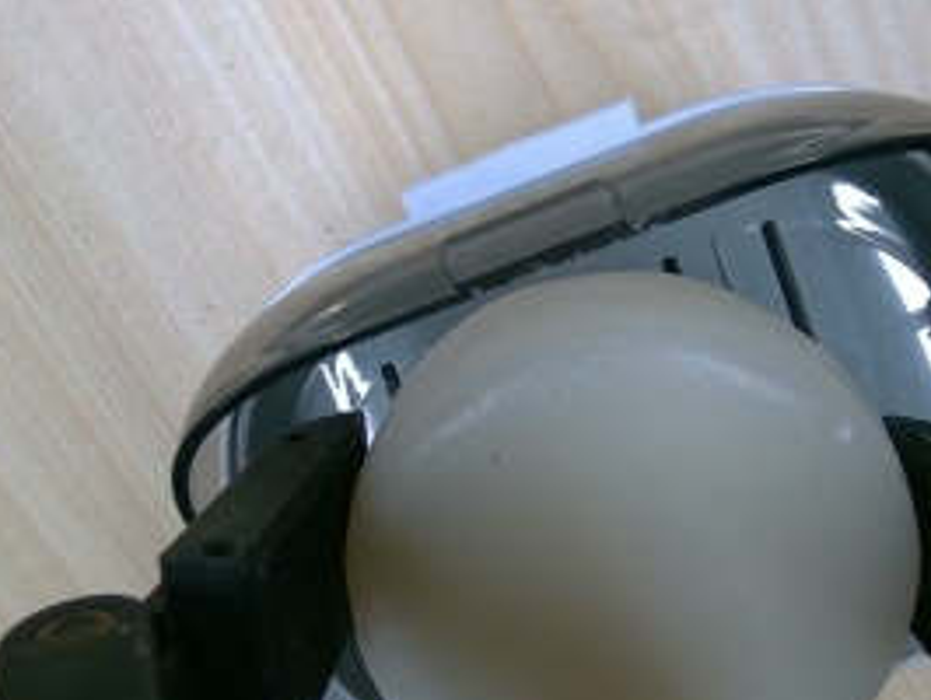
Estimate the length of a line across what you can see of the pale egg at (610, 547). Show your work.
Physical size ≈ 6.0 cm
Endpoints: (348, 547), (918, 547)
Size in the image = 918 - 348 = 570 px
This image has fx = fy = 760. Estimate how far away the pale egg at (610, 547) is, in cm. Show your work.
Distance = focal length × physical size / size in the image = 760 × 6.0 / 570 = 8.0 cm
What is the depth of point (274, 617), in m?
0.067
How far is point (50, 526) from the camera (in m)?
0.168
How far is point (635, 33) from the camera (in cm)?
13.6
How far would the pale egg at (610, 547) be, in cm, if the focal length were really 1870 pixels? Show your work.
Distance = focal length × physical size / size in the image = 1870 × 6.0 / 570 = 19.7 cm
